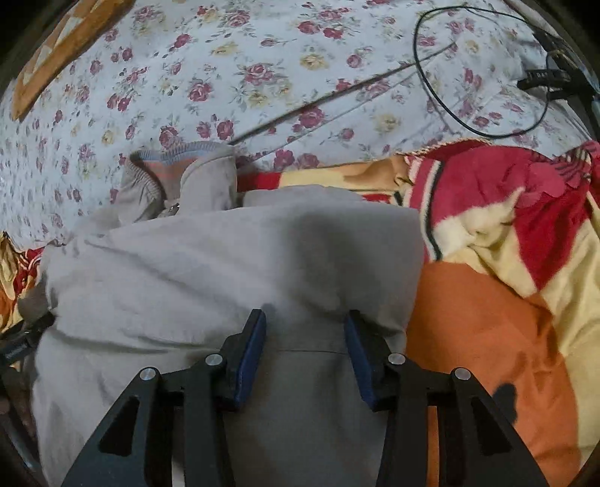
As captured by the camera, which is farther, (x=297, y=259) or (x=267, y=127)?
(x=267, y=127)

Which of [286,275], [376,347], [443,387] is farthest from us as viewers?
[286,275]

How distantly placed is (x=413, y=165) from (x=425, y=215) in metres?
0.05

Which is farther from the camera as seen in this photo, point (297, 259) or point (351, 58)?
point (351, 58)

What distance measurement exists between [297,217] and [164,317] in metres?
0.10

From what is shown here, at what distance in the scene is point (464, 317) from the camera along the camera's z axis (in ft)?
0.39

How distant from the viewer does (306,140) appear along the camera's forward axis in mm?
209

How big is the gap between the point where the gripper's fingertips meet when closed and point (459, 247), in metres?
0.13

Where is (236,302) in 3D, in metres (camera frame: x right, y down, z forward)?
(-0.035, 0.026, 0.115)

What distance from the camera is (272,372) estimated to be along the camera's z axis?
9.6cm

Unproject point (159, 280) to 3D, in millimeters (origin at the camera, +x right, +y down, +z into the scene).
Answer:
(-88, 16, 120)

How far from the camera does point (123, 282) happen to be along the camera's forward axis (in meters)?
0.12

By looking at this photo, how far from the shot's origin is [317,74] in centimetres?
17.4

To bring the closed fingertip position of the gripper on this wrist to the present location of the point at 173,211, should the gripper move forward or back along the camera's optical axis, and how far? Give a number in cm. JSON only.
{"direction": "forward", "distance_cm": 6.6}

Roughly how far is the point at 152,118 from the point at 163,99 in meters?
0.02

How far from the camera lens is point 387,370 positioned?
7.1 cm

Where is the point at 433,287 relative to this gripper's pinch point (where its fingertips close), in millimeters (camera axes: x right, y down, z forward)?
(86, -14, 6)

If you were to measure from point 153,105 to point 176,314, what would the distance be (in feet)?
0.75

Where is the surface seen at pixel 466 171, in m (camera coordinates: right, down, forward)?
(0.140, -0.070, 0.151)

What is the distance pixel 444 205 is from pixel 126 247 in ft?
0.79

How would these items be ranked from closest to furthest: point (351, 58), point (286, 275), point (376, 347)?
1. point (376, 347)
2. point (286, 275)
3. point (351, 58)

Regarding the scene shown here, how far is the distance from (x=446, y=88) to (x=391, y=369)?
280mm

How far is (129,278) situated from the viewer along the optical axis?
11.9cm

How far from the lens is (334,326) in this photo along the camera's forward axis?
4.43 inches

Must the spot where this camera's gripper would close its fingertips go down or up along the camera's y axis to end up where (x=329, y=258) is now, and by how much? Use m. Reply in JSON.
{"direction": "up", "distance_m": 0.034}

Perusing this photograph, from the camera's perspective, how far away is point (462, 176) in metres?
0.15
